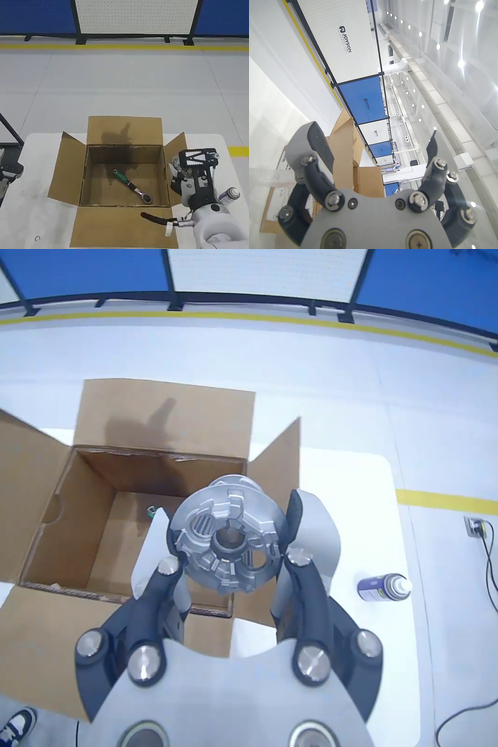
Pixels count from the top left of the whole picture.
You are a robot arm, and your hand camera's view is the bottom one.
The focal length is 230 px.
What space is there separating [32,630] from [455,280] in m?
2.796

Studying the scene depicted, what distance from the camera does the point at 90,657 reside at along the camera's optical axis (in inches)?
2.50

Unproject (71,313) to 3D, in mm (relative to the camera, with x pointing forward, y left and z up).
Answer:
(1808, 1559, 1625)

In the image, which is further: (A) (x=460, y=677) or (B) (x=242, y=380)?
(B) (x=242, y=380)

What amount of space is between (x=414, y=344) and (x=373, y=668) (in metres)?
2.533

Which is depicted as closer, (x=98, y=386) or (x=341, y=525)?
(x=98, y=386)

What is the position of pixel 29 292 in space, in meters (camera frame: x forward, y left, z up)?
(1.693, 1.924, 1.807)

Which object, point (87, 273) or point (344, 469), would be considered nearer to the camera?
point (344, 469)

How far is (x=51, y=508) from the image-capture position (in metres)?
0.323

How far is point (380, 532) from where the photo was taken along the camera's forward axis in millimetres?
491

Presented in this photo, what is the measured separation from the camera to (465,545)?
3.645 ft

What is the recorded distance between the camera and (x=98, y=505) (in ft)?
1.443

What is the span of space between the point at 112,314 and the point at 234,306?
3.445 ft

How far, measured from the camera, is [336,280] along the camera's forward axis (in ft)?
5.337

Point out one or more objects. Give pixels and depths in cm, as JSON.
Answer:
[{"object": "spray can", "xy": [380, 586], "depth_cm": 39.0}, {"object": "grey metal hub", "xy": [228, 543], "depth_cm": 11.0}]

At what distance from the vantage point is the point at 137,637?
0.063m

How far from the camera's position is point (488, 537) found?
1.137 meters

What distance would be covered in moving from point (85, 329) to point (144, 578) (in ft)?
8.224
